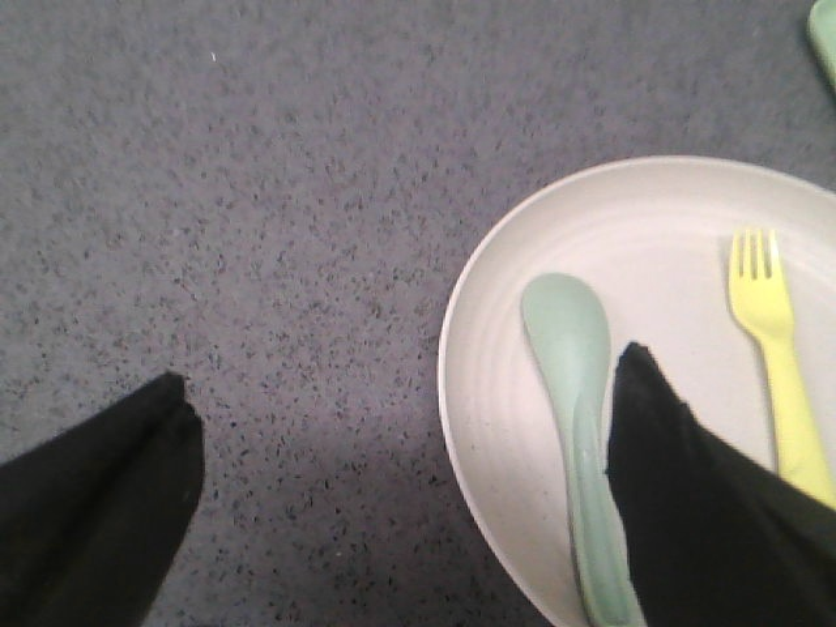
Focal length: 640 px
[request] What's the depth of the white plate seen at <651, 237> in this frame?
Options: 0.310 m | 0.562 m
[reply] 0.310 m
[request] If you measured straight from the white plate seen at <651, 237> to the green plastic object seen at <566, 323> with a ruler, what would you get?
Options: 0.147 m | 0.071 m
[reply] 0.071 m
